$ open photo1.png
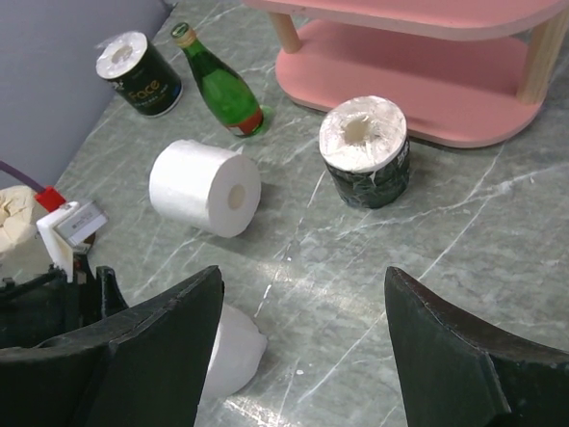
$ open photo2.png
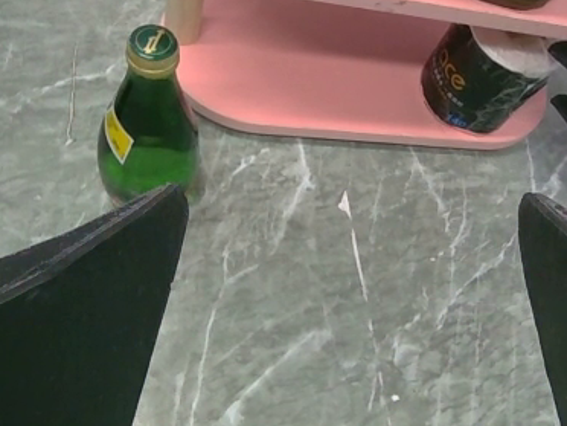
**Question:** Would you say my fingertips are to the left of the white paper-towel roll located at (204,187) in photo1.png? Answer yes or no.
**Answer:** No.

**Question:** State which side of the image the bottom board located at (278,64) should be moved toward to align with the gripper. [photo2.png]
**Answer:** Right.

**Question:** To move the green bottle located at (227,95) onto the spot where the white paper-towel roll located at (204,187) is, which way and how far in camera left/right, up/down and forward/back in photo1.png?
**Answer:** Left 0.9 centimeters / down 13.7 centimeters / back 7.8 centimeters.

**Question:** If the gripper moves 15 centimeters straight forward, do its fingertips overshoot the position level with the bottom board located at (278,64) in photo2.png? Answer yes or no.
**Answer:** No.

